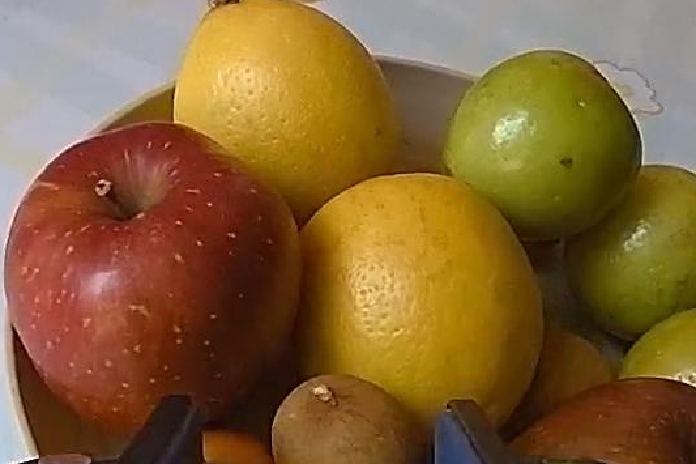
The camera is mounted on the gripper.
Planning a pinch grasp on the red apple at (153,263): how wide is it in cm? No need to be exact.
~6 cm.

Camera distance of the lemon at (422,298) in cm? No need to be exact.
~19 cm.

